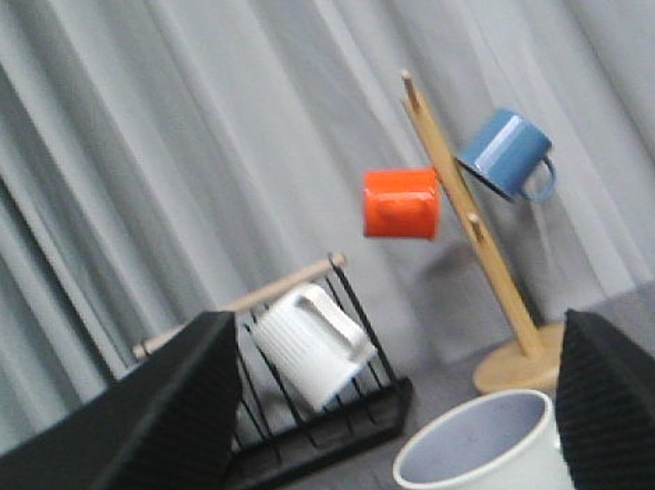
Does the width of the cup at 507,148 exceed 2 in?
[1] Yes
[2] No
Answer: 1
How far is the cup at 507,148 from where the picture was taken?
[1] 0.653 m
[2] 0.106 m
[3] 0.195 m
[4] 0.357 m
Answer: 1
